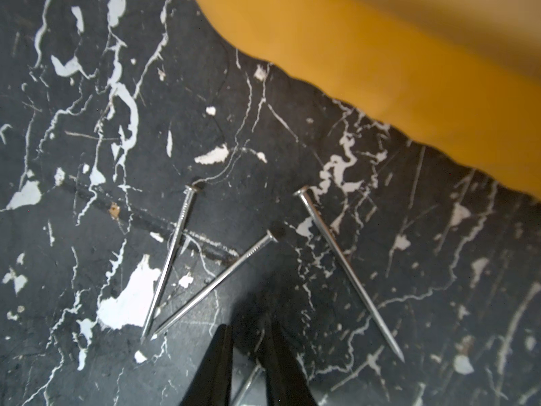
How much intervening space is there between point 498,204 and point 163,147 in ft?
0.43

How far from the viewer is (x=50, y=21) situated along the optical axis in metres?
0.10

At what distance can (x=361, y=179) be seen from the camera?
0.09 meters

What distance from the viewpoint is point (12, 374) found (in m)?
0.11

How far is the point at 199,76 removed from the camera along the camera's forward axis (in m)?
0.10

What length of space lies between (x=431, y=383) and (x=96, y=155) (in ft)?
0.56

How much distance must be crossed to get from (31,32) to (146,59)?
6.2cm

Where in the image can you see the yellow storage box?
(426, 87)

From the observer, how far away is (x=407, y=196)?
9.3cm

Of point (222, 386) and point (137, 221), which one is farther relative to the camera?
point (137, 221)

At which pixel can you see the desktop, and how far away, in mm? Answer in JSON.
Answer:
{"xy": [40, 140], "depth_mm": 102}

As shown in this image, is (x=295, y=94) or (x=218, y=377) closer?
(x=218, y=377)

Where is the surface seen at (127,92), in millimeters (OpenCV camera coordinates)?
(-65, -47, 98)

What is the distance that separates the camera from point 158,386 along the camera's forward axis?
0.10 m

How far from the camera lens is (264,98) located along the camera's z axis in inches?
3.72

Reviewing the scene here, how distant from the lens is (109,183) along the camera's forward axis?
0.330 feet

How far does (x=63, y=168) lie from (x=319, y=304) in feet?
0.44

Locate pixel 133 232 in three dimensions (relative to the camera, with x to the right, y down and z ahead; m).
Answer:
(-0.065, 0.013, 0.101)
